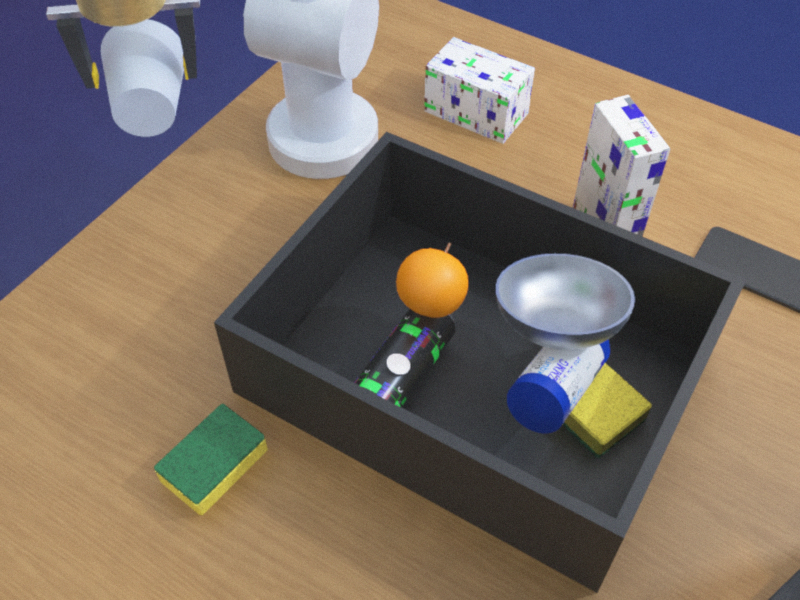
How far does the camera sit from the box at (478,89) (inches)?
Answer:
43.4 inches
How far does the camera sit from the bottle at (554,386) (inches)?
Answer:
31.3 inches
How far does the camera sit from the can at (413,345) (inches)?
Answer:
35.0 inches
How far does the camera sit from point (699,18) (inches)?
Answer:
101.5 inches
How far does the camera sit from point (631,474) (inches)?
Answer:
33.9 inches
